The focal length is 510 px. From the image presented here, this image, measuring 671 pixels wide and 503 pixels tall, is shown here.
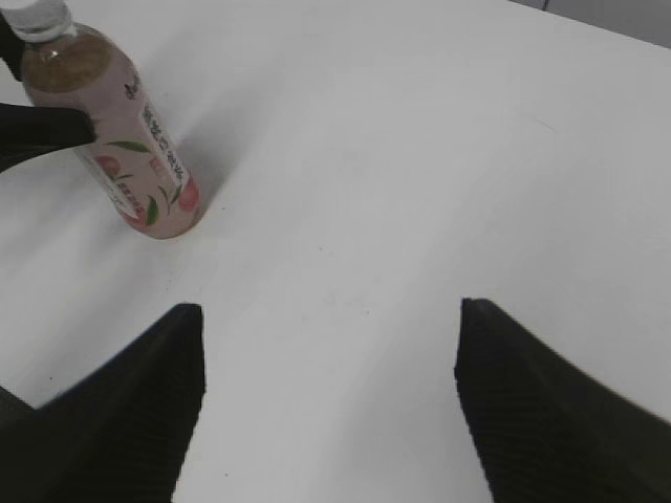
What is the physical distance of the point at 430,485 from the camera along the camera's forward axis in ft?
1.125

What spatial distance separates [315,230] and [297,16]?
0.262 metres

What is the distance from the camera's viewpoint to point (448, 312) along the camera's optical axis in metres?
0.397

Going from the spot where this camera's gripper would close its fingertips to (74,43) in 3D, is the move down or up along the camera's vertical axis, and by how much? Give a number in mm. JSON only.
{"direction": "up", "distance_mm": 128}

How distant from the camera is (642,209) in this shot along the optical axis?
432 mm

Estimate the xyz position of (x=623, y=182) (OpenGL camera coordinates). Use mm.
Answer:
(244, 42, -444)

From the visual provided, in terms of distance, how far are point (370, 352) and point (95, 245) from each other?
0.816 ft

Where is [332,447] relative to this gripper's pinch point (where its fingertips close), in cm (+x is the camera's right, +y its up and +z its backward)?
(-0.3, -12.3, -23.5)

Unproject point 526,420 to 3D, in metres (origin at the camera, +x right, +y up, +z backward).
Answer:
(0.031, -0.031, -0.084)

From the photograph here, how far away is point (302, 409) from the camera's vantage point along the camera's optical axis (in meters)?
0.369

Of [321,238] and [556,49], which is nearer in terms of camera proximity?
[321,238]

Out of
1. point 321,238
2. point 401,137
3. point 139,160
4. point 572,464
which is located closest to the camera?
point 572,464

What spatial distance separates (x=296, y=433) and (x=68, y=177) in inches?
12.18

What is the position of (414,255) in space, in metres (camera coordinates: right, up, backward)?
(0.062, -0.019, -0.421)

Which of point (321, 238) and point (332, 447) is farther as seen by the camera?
point (321, 238)

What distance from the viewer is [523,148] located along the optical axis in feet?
1.528

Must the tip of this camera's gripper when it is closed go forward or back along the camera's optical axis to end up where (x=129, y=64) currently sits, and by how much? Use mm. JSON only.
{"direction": "forward", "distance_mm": 190}

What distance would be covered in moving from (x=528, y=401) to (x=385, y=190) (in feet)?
1.228

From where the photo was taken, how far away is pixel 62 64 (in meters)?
0.282

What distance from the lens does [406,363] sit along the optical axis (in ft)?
1.249

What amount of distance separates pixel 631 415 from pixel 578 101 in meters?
0.477

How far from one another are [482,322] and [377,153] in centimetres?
37.7

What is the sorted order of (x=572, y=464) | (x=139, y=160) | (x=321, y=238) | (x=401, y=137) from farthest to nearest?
(x=401, y=137) → (x=321, y=238) → (x=139, y=160) → (x=572, y=464)

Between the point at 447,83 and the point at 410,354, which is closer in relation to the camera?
the point at 410,354

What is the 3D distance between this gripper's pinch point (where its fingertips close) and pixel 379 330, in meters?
0.278

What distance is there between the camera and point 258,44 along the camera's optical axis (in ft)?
1.776

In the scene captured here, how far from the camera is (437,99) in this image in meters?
0.497
